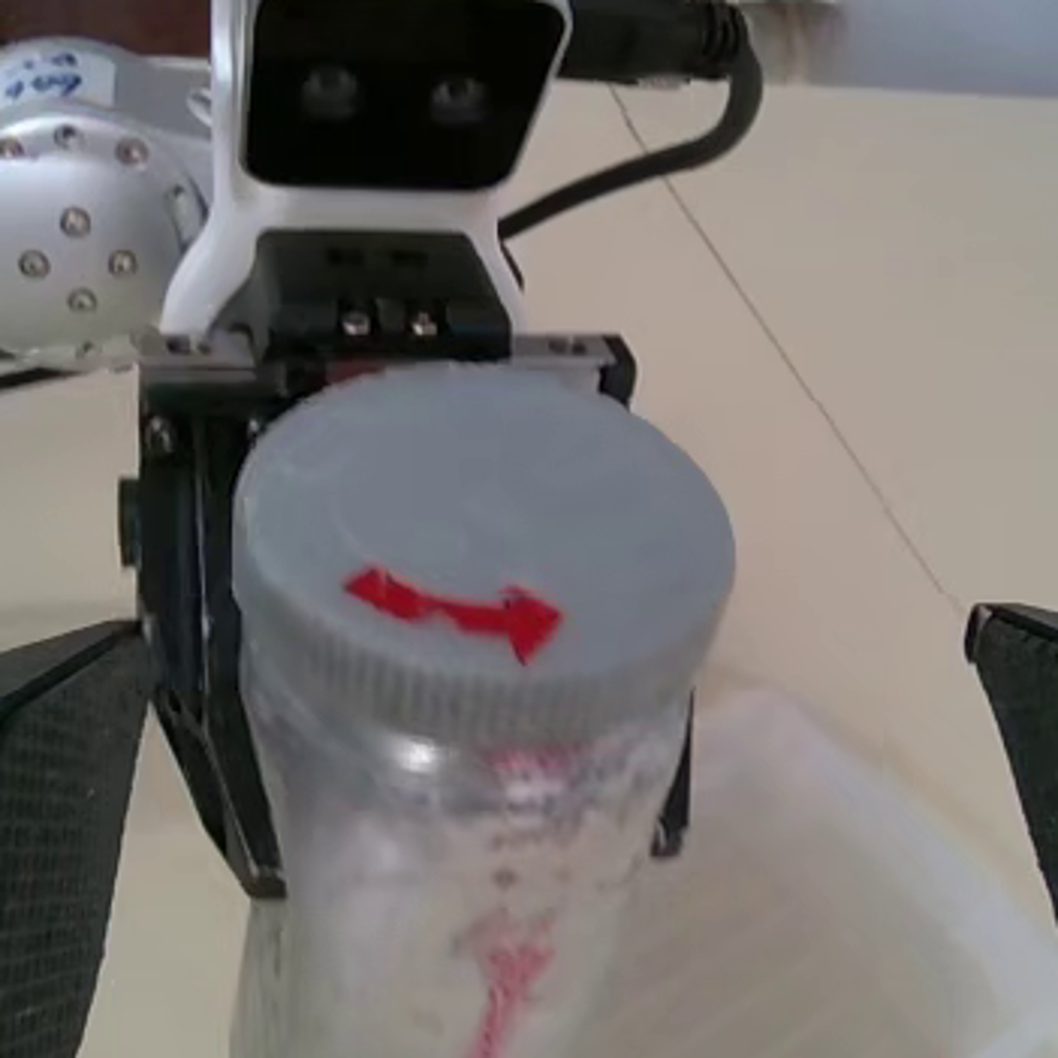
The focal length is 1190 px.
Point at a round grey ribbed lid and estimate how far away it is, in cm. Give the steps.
Position in the image: (486, 562)
Endpoints: (236, 554), (733, 554)
Apparent size = 733 - 236 = 497 px
True size: about 4.4 cm
Distance = focal length * true size / apparent size = 1190 * 4.4 / 497 = 10.5 cm
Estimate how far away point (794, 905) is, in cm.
31.5
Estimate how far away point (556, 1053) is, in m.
0.141
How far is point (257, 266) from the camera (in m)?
0.179
